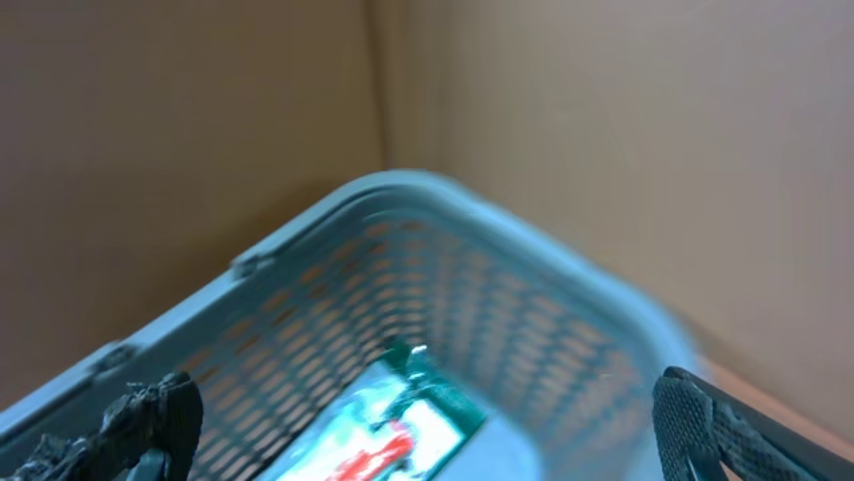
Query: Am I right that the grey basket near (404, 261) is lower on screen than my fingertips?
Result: No
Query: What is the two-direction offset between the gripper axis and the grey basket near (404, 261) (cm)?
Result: 2.2 cm left, 12.8 cm down
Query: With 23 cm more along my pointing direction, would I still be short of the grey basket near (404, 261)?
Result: Yes
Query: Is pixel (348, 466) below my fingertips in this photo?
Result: Yes
